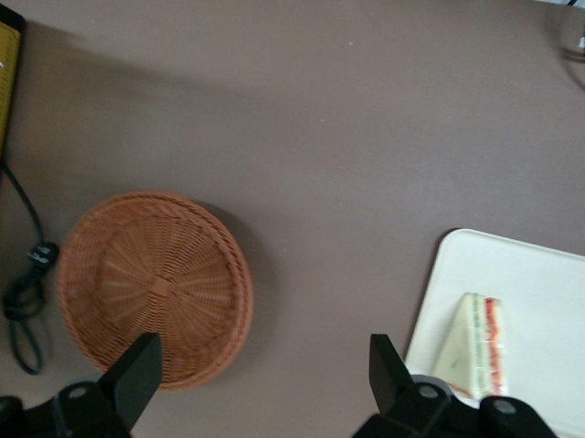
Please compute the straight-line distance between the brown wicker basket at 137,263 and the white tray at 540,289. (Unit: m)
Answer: about 0.593 m
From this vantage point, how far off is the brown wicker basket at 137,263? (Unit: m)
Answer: about 0.538 m
